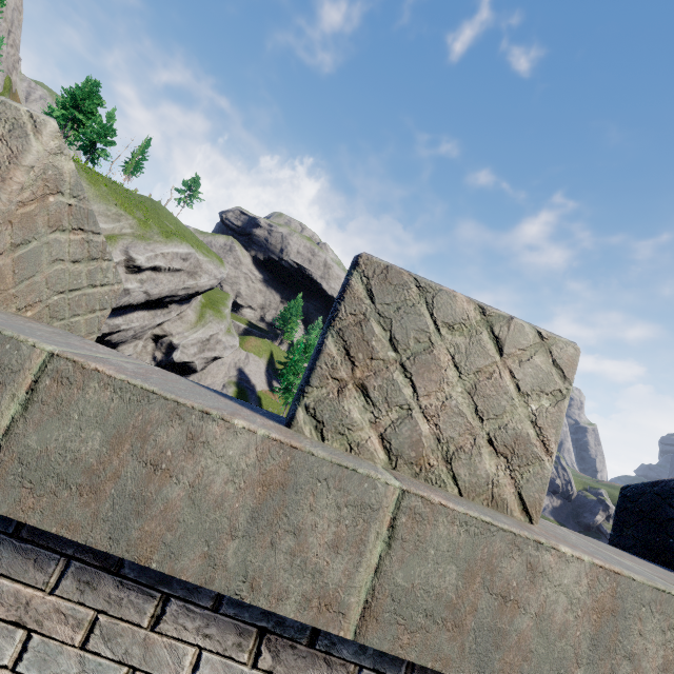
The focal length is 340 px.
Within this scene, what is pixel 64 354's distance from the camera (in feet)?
3.92

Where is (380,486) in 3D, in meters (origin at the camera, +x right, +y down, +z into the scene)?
(0.16, 0.55, 1.25)

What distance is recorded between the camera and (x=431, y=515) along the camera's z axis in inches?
49.3

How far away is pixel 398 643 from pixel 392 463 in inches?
25.2

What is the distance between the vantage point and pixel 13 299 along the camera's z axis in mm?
1841

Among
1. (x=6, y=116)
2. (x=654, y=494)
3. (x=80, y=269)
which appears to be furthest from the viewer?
(x=654, y=494)

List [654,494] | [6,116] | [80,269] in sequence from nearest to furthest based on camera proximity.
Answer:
[6,116], [80,269], [654,494]

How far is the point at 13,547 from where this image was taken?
1.17 m

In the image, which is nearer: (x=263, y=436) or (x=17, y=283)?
(x=263, y=436)

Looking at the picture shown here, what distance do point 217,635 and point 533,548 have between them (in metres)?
1.20

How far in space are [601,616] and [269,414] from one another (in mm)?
1648

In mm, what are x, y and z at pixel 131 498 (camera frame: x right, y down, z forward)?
(-695, 546, 1138)

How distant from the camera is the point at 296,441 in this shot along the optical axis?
132 cm

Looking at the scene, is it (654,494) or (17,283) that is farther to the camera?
(654,494)

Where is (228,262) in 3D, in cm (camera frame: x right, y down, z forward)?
(-2302, -1568, 7119)

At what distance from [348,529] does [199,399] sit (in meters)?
0.76

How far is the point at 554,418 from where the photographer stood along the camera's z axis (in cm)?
175

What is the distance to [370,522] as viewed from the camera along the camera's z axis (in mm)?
1221

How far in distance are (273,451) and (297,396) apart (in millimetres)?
449

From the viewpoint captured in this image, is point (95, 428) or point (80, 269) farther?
point (80, 269)

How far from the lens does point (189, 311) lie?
46.2 m

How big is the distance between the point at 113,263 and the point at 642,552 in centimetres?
466

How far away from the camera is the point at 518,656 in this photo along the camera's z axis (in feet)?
3.98
